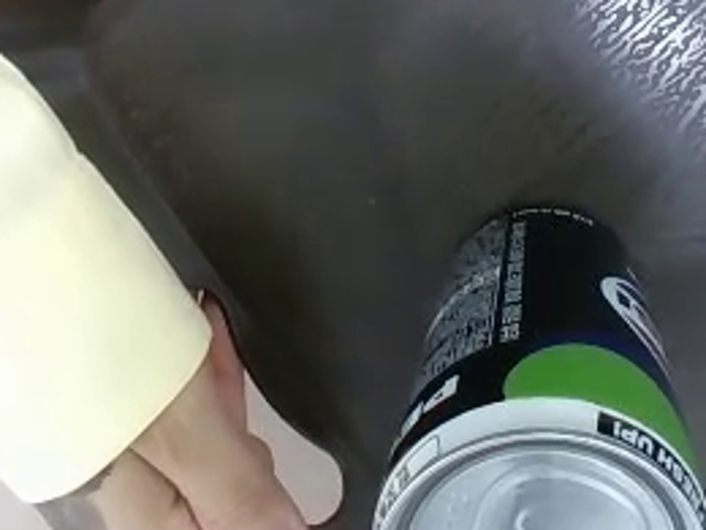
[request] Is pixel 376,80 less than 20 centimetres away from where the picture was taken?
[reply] No
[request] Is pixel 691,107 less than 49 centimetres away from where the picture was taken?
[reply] Yes
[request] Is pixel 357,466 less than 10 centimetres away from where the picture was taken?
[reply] No
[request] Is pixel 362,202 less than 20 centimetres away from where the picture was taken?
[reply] No
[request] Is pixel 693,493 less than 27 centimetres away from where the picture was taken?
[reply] Yes
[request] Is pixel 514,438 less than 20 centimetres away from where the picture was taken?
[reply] Yes
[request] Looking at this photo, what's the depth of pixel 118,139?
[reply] ~28.9 centimetres
